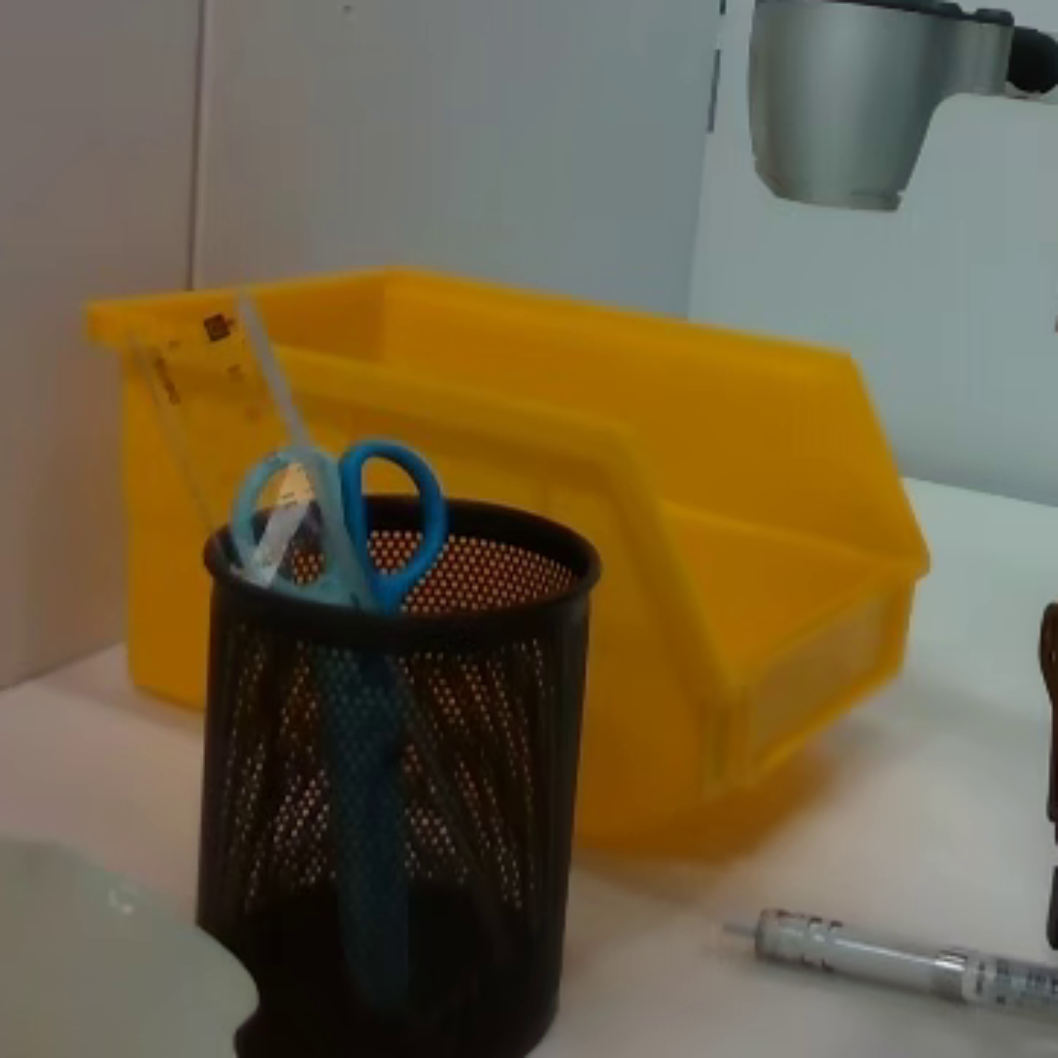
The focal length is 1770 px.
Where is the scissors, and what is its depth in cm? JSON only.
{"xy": [354, 578], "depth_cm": 36.8}
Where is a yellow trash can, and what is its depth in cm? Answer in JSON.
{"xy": [715, 459], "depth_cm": 57.5}
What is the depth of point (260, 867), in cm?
36.0
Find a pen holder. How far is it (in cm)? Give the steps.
Position in the image: (392, 753)
Opposite edges: (204, 776), (574, 783)
Size in pixels = sqrt((574 - 204)**2 + (783 - 776)**2) = 370 px
True size ~ 7.6 cm
Distance from the camera = focal length * true size / size in pixels = 1770 * 7.6 / 370 = 36.4 cm
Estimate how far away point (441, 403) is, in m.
0.46
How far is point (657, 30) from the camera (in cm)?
86.4
